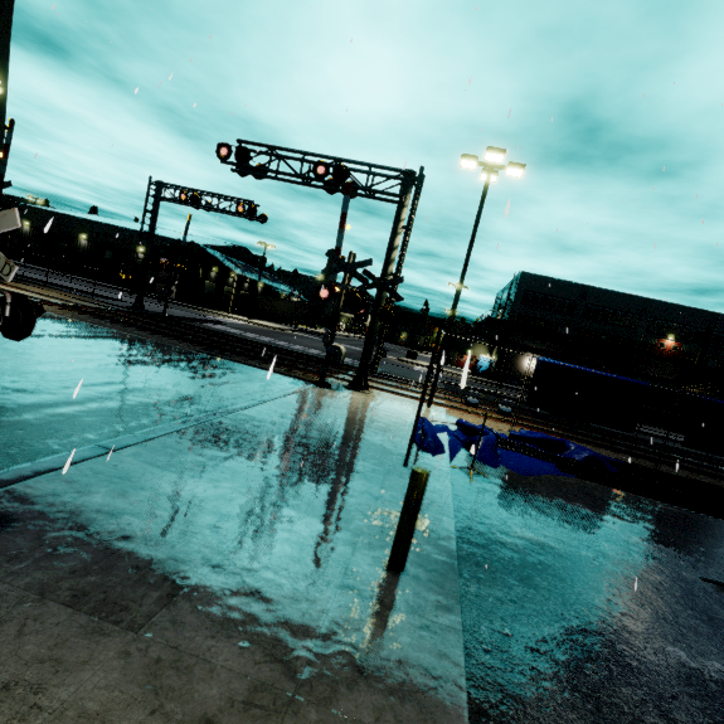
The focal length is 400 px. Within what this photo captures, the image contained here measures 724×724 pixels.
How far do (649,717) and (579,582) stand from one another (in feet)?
6.95

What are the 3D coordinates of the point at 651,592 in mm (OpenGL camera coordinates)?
(4202, -3349, -5598)

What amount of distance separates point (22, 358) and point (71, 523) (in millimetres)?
8972

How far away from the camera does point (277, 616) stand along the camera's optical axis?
11.2 feet

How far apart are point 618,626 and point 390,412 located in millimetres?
9370

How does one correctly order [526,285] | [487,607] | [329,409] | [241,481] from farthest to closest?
1. [526,285]
2. [329,409]
3. [241,481]
4. [487,607]

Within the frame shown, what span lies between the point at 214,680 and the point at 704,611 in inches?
258

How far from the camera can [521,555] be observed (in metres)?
5.82

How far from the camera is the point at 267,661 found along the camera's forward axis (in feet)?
9.71

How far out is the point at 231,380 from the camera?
13.9 meters

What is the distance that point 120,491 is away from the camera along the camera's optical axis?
4.85m

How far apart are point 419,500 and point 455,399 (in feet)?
57.5

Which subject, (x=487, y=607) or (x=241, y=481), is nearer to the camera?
(x=487, y=607)

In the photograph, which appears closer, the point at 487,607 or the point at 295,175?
the point at 487,607

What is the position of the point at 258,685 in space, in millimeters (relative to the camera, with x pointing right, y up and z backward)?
(-717, -2261, -2755)

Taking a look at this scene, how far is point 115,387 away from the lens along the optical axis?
10019 millimetres

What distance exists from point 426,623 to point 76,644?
9.21 ft

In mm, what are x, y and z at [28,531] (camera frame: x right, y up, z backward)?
(-3109, -1596, -3807)

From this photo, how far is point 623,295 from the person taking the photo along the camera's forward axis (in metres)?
52.1

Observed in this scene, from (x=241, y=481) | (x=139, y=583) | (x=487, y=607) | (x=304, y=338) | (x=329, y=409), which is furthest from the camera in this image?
(x=304, y=338)

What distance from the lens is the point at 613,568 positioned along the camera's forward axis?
609 cm

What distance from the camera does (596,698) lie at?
3.46 m

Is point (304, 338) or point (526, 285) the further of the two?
point (526, 285)
